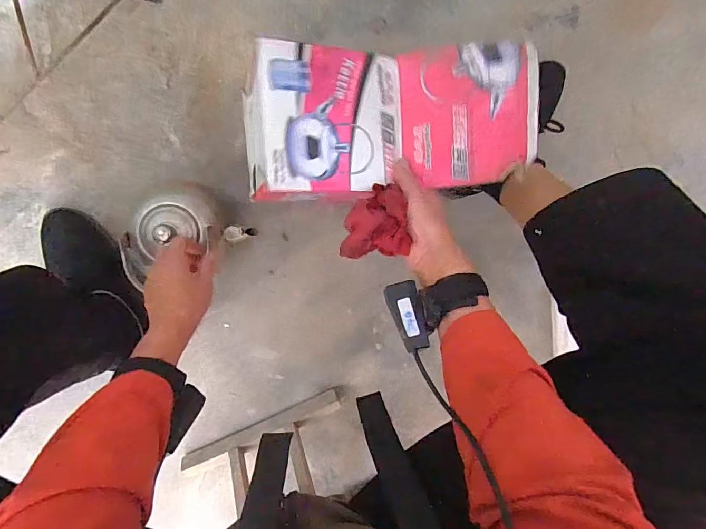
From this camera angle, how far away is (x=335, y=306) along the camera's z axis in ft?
2.32

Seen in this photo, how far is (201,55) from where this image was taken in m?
0.62

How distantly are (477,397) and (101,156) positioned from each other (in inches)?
24.77

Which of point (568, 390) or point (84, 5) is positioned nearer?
point (568, 390)

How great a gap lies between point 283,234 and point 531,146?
1.281ft

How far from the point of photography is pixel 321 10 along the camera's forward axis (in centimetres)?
64.8

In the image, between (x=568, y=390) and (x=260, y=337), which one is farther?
(x=260, y=337)

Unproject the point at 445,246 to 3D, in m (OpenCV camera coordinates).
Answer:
(0.093, -0.018, 0.414)

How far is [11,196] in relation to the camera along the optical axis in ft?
1.99

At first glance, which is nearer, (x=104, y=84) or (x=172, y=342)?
(x=172, y=342)

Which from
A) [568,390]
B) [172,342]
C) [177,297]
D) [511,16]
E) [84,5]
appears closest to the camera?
[172,342]

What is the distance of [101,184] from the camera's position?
628 millimetres

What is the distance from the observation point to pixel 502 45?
45.8cm

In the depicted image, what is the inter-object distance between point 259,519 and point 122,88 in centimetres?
61.5

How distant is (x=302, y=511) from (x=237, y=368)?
0.38 m

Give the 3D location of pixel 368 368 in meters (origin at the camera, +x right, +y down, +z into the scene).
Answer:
(0.027, 0.183, 0.718)

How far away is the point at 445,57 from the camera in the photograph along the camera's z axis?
1.523 feet

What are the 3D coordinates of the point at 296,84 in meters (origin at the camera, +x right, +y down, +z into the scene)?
(-0.060, -0.190, 0.427)

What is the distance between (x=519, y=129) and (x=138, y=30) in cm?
56.3

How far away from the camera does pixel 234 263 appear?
0.65 m

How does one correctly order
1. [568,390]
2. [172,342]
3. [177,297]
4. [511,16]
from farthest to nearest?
[511,16] → [568,390] → [177,297] → [172,342]

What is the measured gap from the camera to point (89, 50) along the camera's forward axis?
1.932 feet

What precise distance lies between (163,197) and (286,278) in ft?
0.74
